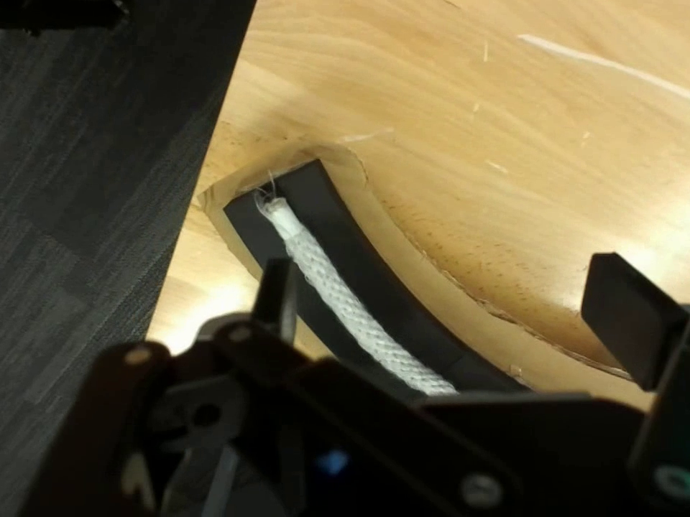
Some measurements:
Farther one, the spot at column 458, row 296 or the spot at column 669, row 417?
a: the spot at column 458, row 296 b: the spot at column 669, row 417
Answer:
a
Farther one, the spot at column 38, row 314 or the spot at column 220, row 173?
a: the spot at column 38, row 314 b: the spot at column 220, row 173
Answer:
a
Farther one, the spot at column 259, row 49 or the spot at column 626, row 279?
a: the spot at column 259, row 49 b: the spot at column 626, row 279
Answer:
a
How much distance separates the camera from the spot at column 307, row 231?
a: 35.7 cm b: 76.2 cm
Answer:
a
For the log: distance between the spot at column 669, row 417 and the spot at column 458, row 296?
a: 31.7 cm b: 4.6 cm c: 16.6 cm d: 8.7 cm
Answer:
a
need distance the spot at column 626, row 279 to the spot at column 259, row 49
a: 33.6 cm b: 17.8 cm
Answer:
a
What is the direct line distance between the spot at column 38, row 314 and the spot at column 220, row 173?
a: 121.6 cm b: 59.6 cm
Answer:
a
